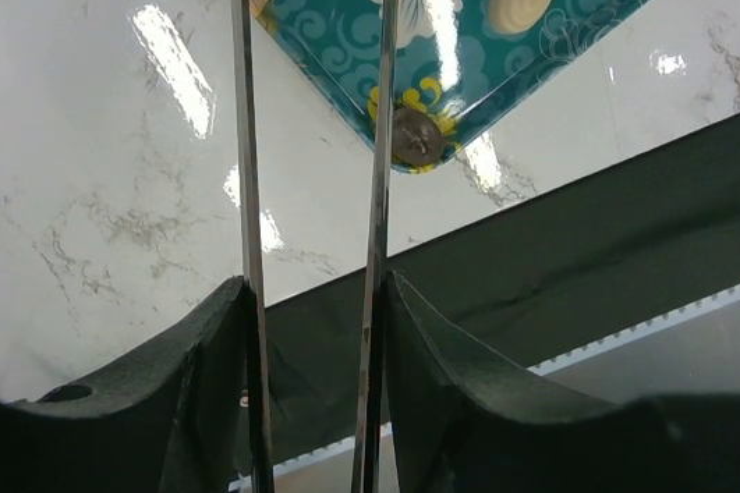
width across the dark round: 1.0 inches.
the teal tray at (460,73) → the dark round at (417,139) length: 1.6 inches.
